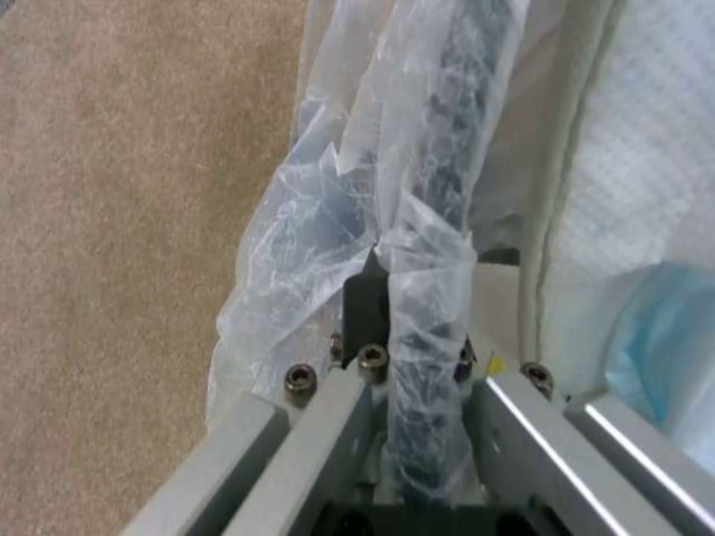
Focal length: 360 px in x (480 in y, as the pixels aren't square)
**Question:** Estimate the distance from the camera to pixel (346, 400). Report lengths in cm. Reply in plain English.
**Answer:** Close to 8.4 cm.

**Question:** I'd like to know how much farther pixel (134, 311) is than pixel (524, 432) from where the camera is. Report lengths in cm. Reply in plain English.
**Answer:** Looks like 30.0 cm.

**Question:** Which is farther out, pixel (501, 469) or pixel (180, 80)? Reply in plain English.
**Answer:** It's pixel (180, 80).

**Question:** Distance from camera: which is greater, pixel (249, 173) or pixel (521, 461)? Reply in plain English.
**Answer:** pixel (249, 173)

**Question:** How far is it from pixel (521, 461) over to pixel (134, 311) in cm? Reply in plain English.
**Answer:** It comes to 40.0 cm.

